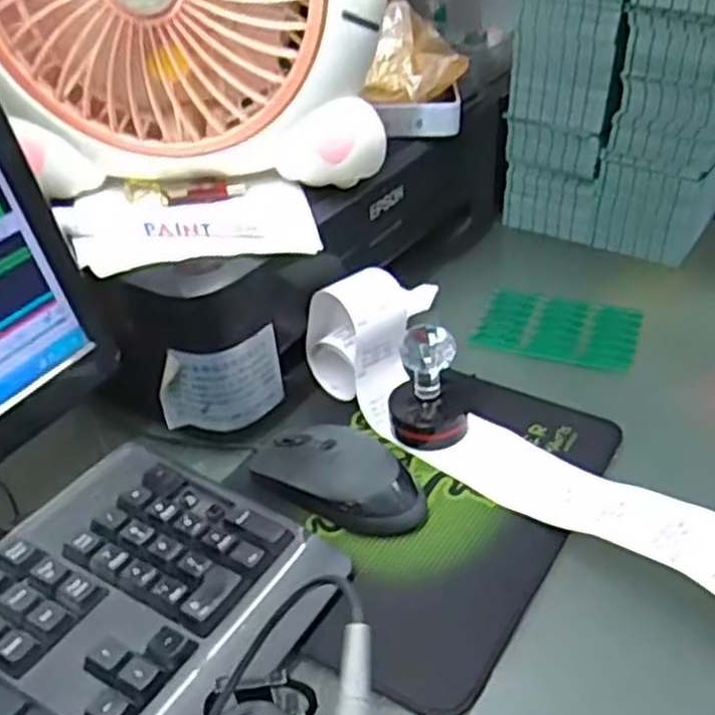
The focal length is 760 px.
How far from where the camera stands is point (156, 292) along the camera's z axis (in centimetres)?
46.0

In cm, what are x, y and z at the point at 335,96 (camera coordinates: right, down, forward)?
(-1.1, -16.0, 50.3)

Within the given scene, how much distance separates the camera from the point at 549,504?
441mm

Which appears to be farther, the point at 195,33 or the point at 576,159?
the point at 576,159

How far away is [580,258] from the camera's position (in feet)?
2.361

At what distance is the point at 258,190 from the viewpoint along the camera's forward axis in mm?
526

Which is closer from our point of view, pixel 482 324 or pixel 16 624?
pixel 16 624

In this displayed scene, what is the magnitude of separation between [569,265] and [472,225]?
10.3cm

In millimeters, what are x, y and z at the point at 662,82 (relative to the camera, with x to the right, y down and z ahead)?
(242, -214, 610)

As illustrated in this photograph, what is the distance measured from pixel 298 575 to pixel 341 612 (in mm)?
31

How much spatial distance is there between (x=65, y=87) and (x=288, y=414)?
0.769 feet

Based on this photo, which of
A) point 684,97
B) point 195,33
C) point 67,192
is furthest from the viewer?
point 684,97

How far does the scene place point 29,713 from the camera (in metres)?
0.331

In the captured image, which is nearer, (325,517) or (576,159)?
(325,517)

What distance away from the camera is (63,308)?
450 millimetres

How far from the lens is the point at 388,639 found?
0.380 metres

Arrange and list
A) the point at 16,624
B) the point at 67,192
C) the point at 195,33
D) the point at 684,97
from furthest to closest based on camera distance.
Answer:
the point at 684,97, the point at 67,192, the point at 195,33, the point at 16,624

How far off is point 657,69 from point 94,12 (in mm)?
407

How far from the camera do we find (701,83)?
0.593 m

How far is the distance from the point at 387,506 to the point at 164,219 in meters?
0.219

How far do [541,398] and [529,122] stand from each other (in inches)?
11.27

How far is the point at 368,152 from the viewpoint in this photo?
510 millimetres

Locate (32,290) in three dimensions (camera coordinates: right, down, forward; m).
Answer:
(-0.173, -0.033, 0.436)
